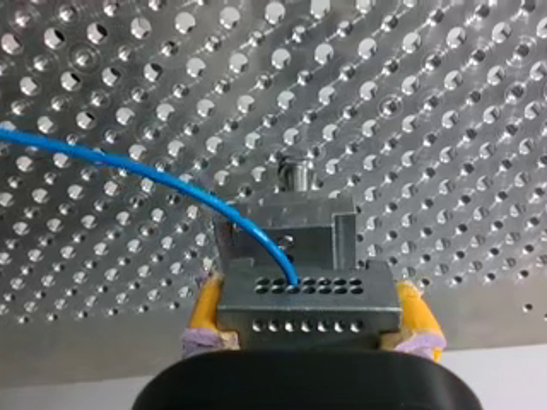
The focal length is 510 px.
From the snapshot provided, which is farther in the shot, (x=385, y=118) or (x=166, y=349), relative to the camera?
(x=166, y=349)

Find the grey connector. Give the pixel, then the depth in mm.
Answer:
(306,301), 133 mm

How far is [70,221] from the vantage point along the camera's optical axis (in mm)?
298

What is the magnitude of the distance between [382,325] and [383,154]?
0.152 m

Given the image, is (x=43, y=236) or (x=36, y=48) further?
(x=43, y=236)

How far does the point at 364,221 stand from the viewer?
29.2 cm

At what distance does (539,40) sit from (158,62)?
17.5 cm

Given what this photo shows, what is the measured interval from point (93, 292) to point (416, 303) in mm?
246

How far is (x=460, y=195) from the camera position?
0.280 metres

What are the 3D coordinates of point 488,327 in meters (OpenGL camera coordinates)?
(0.144, -0.082, -0.337)

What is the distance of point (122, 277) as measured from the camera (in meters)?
0.321

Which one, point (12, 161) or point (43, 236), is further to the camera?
point (43, 236)

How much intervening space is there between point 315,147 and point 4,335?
24.9 centimetres

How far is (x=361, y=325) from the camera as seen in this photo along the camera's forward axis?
0.131 metres

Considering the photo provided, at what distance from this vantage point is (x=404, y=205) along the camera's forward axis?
0.285 meters

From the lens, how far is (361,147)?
0.871 feet

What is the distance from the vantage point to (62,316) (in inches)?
13.46

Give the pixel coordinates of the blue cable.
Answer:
(110,163)

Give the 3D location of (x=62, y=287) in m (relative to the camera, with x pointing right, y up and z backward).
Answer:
(-0.131, -0.052, -0.328)

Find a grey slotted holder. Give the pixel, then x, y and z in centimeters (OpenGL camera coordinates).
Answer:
[284,224], at (0.3, -0.6, -15.2)
